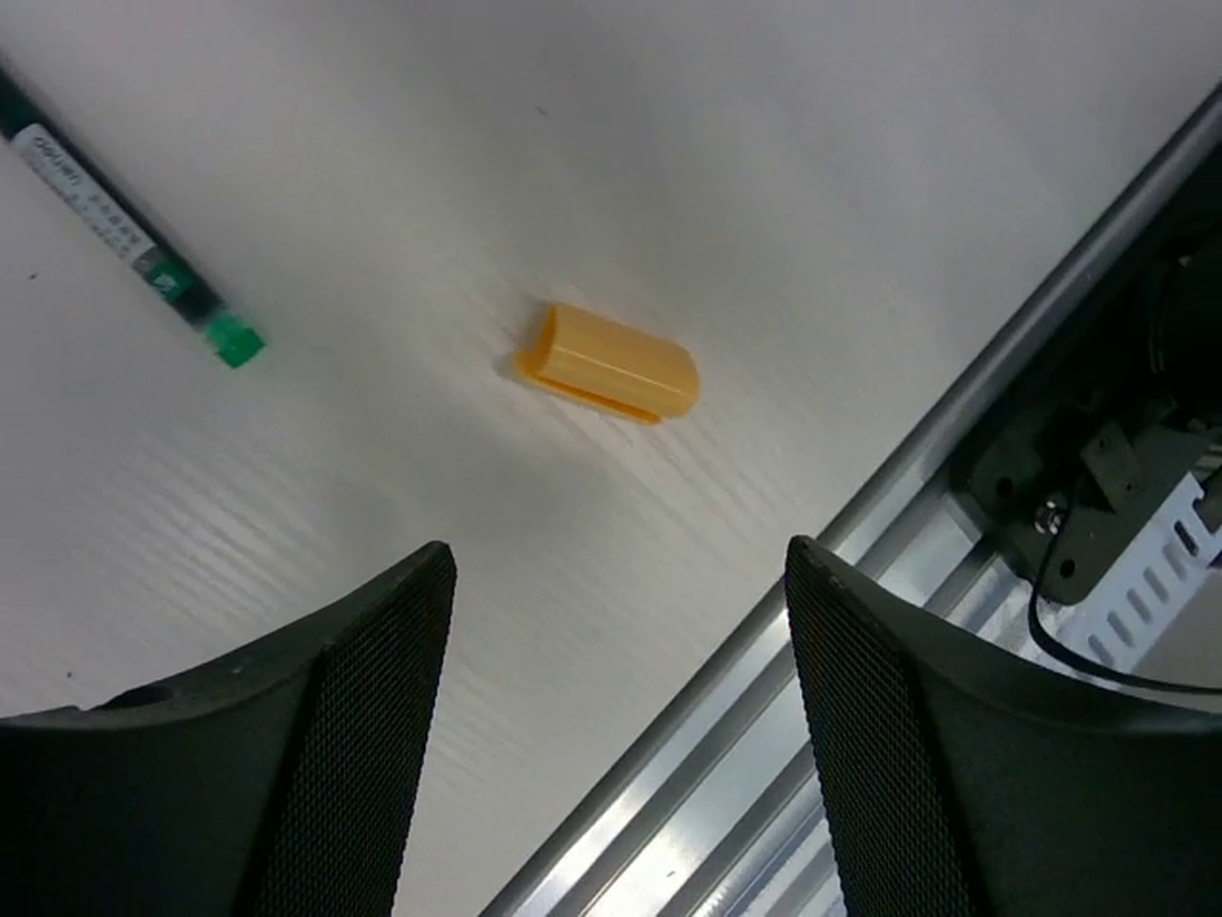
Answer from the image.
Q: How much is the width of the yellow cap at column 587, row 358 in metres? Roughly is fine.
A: about 0.02 metres
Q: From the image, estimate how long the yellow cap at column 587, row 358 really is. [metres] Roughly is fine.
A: about 0.04 metres
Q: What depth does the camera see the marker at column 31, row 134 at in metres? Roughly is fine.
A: about 0.15 metres
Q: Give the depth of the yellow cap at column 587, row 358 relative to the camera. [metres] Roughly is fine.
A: about 0.18 metres
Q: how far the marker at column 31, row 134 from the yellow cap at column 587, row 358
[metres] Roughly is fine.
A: about 0.12 metres
